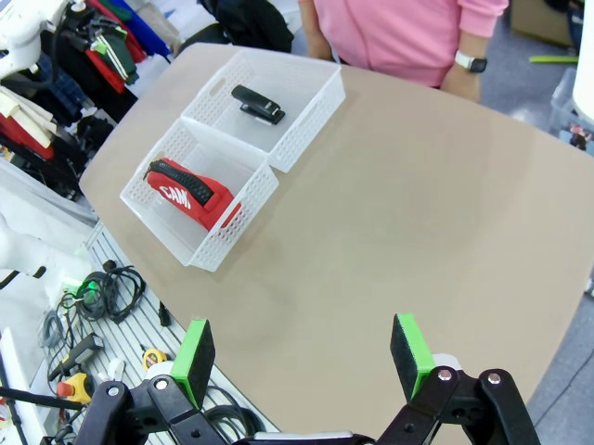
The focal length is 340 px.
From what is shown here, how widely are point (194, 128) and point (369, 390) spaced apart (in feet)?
1.908

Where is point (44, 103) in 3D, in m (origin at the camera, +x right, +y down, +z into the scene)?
(-1.477, -0.736, 1.473)

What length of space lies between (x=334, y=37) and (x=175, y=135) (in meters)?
0.426

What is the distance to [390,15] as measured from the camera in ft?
1.753

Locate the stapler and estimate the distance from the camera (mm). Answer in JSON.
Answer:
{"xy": [258, 105], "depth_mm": 631}

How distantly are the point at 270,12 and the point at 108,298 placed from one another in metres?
1.948

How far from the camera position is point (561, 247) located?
1.182 ft

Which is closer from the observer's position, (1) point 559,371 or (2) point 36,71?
(1) point 559,371

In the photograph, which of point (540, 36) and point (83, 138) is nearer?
point (540, 36)

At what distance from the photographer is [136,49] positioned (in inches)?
64.28

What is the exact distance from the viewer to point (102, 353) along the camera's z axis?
0.769m

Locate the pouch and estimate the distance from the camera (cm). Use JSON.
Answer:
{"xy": [187, 192], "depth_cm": 54.0}

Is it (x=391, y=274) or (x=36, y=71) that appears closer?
(x=391, y=274)

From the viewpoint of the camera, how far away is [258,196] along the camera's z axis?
548 millimetres

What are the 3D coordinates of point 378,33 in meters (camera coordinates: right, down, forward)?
(0.163, -0.395, 0.589)

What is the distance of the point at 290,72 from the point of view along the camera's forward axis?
0.654 m

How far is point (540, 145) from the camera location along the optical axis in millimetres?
423

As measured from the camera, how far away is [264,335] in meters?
0.480

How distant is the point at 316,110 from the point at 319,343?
0.372 meters
